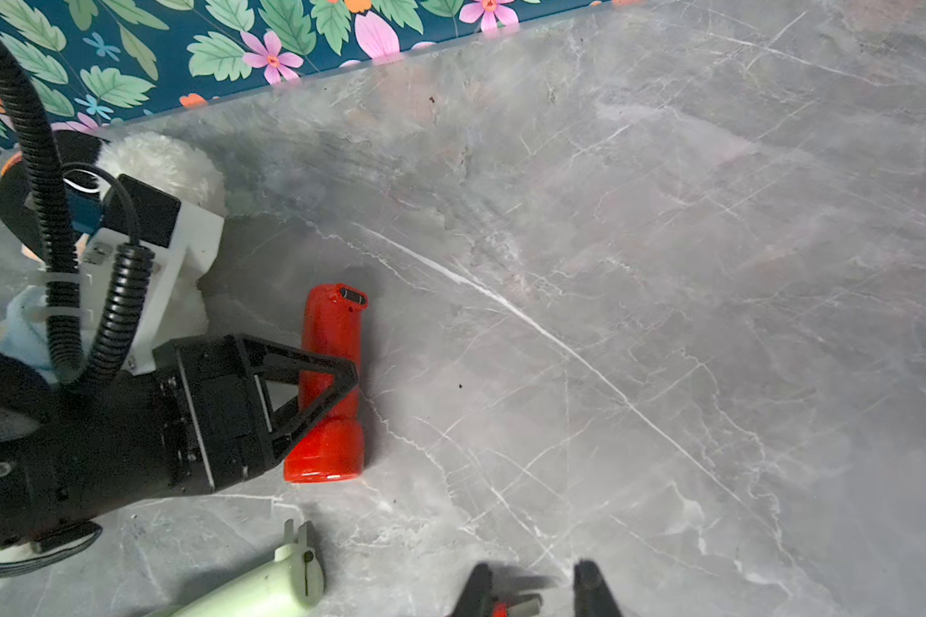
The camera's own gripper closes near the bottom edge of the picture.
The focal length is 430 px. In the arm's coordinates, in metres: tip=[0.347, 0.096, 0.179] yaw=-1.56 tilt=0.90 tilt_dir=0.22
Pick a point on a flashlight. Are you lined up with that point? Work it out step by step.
Flashlight: at (328, 326)
Where the gripper would land if it went straight down: (600, 558)
Offset right in the image ≈ -0.168 m
Offset up in the image ≈ 0.131 m
Image right, in the arm's axes = (cos(yaw), sin(yaw)) = (cos(-1.56), sin(-1.56)) = (0.011, -1.000)
Image up, in the arm's axes = (-sin(yaw), cos(yaw)) = (1.000, 0.011)
Move = offset right * image right + offset up * image up = -0.168 * (0.011, -1.000) + 0.131 * (1.000, 0.011) = (0.129, 0.169) m
New position = tip + move = (0.347, 0.096) + (0.129, 0.169) = (0.476, 0.265) m
Length of the move = sqrt(0.129^2 + 0.169^2) = 0.213 m
Lined up (within 0.02 m)? 0.213 >= 0.02, so no
